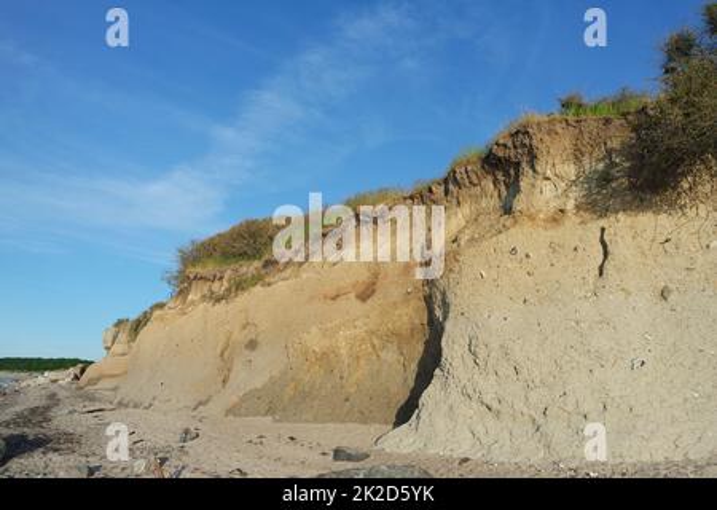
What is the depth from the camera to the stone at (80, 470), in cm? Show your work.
Opposite edges: (67, 472), (92, 473)
Real size parallel to the image plane: about 35.3 cm
Size in the image = sqrt((92 - 67)^2 + (473 - 472)^2) = 25 px
Focal length: about 670 px
Depth = focal length * real size / size in the image = 670 * 35.3 / 25 = 946.0 cm
